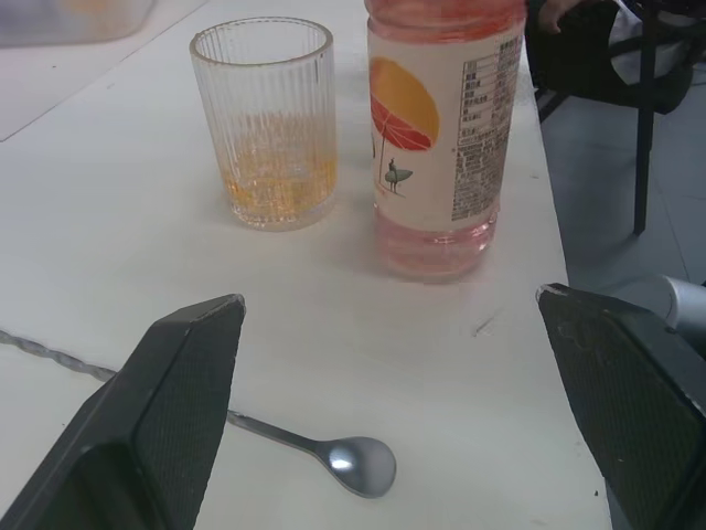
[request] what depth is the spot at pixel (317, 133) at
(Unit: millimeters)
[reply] roughly 222 mm
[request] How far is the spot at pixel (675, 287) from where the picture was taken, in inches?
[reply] roughly 14.3 in
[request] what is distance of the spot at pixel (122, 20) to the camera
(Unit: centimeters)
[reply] roughly 44.5 cm
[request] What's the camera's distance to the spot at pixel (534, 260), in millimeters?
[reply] roughly 240 mm
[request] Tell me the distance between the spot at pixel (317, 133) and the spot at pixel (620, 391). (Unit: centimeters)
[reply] roughly 18.5 cm
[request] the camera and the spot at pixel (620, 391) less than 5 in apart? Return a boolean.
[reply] true
